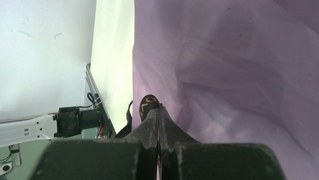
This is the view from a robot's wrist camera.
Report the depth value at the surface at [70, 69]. Roughly 72cm
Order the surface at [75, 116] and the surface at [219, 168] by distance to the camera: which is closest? The surface at [219, 168]
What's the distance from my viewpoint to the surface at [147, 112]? Roughly 14cm
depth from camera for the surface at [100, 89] Roughly 58cm
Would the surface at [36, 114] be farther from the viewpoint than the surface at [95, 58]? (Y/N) Y
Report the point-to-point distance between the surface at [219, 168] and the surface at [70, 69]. Roughly 81cm
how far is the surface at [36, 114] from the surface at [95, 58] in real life Roughly 44cm
